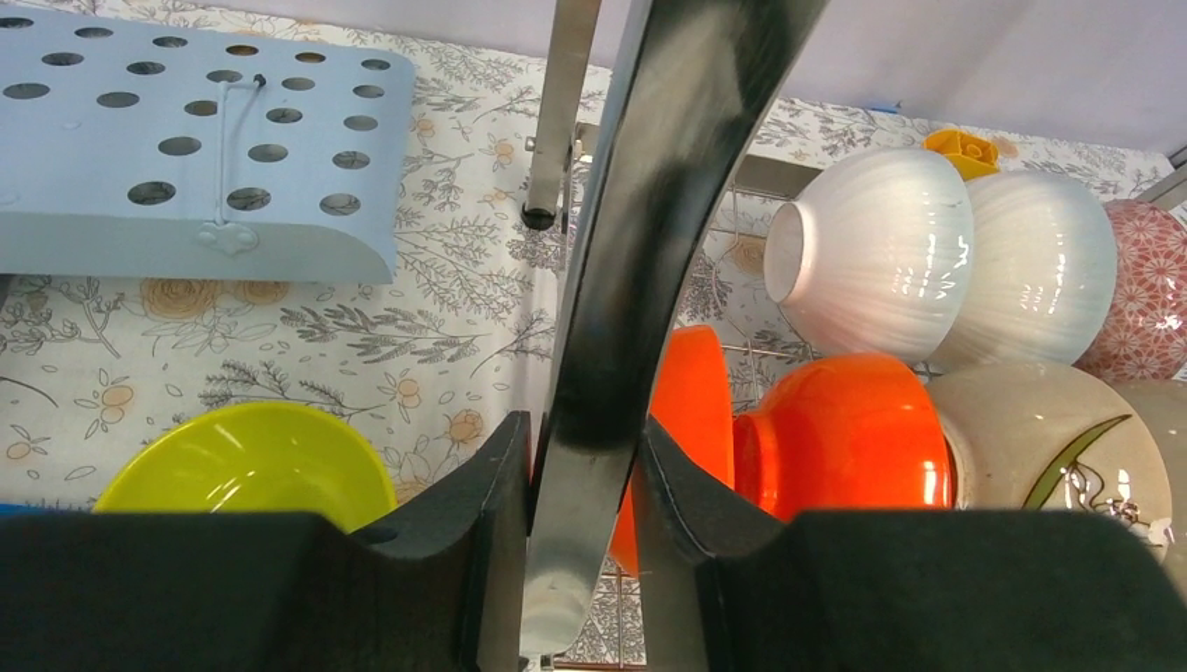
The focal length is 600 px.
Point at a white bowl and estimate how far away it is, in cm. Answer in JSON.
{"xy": [867, 269], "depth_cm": 27.5}
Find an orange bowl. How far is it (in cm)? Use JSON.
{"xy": [690, 399], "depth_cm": 21.6}
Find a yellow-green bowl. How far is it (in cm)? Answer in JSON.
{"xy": [269, 455], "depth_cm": 27.3}
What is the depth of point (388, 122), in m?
0.37
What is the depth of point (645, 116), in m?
0.08
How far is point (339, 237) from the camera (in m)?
0.25
